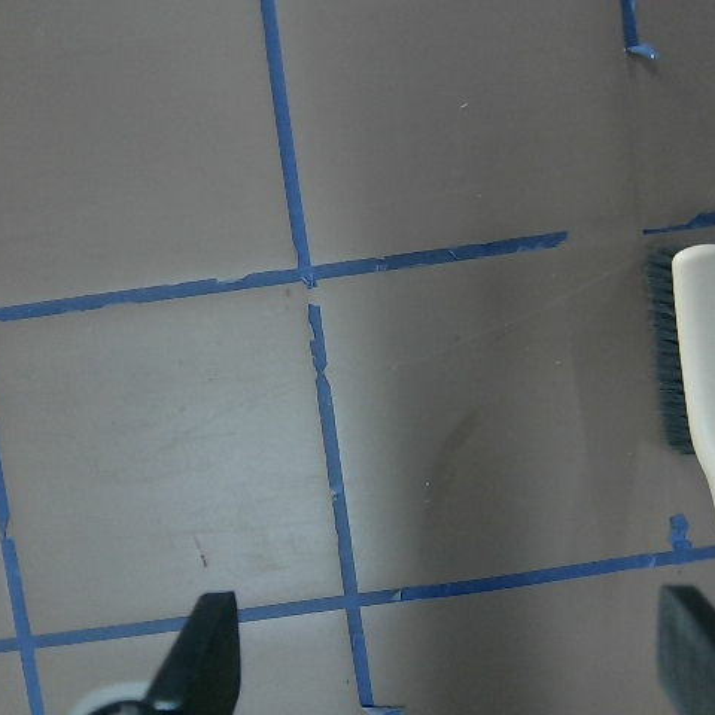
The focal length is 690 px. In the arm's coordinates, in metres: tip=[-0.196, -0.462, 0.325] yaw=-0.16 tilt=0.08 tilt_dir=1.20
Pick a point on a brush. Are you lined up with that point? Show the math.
Brush: pixel (691, 279)
Spot straight below the gripper: (403, 425)
Error right in the picture ≈ 0.182 m
Error up in the picture ≈ 0.095 m
Picture right, in the arm's axes = (cos(yaw), sin(yaw)) = (cos(-0.16), sin(-0.16)) = (0.987, -0.159)
Picture up, in the arm's axes = (-sin(yaw), cos(yaw)) = (0.159, 0.987)
Move = error right × picture right + error up × picture up = 0.182 × (0.987, -0.159) + 0.095 × (0.159, 0.987) = (0.195, 0.065) m
New position = tip + move = (-0.196, -0.462) + (0.195, 0.065) = (-0.001, -0.397) m
Length of the move = √(0.195² + 0.065²) = 0.206 m
Lined up (within 0.02 m)? 0.206 ≥ 0.02, so no
